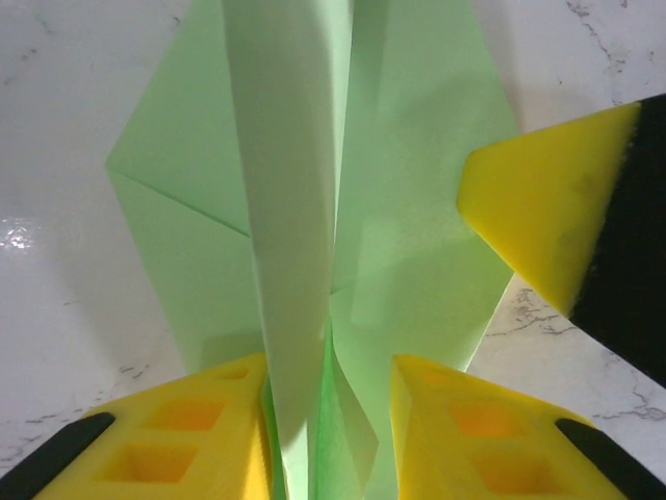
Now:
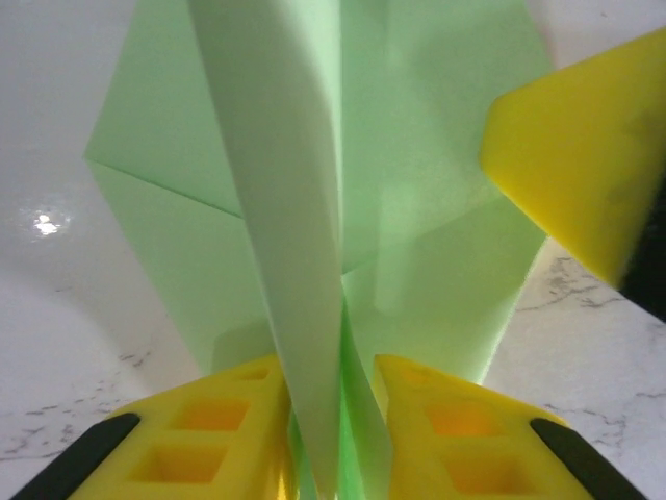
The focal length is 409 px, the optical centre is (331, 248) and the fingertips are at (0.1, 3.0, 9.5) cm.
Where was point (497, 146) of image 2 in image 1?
[471, 189]
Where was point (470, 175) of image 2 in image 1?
[448, 215]
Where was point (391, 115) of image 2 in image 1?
[379, 157]
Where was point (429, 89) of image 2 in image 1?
[412, 137]
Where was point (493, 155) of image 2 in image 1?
[468, 199]
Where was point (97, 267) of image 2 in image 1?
[105, 278]
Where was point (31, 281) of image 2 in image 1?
[42, 291]
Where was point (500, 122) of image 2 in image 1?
[473, 169]
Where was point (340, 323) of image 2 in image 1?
[324, 334]
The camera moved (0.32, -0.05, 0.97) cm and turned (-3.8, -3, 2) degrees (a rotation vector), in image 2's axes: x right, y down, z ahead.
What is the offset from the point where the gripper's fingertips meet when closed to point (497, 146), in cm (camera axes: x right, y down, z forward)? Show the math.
In image 1: (471, 189)
Lens distortion: small
Without the rotation = (471, 189) rotated by (3.8, 3, -2) degrees = (495, 154)
Shift in y = 154 - 146 = 8 px, too small to triangulate
Depth ≈ 8.1 cm
Right of the camera = (x - centre x) · depth / focal length = (497 - 331) · 8.1 / 409 = 3.3 cm
Down from the camera = (y - centre y) · depth / focal length = (146 - 248) · 8.1 / 409 = -2.0 cm
Offset = (right, down, depth) - fingertips = (3.3, -2.0, 8.1) - (0.1, 3.0, 9.5) = (3.2, -5.0, -1.4) cm
If I closed now, would that point be between the fingertips? no
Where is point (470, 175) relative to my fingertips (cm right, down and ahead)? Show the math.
In image 1: (448, 215)
Lens distortion: small
Without the rotation = (448, 215) rotated by (3.8, 3, -2) degrees = (471, 182)
Shift in y = 182 - 175 = 7 px, too small to triangulate
Depth ≈ 9.2 cm
Right of the camera = (x - centre x) · depth / focal length = (470 - 331) · 9.2 / 409 = 3.1 cm
Down from the camera = (y - centre y) · depth / focal length = (175 - 248) · 9.2 / 409 = -1.6 cm
Offset = (right, down, depth) - fingertips = (3.1, -1.6, 9.2) - (0.1, 3.0, 9.5) = (3.0, -4.6, -0.3) cm
If I closed now, would that point be between the fingertips? no
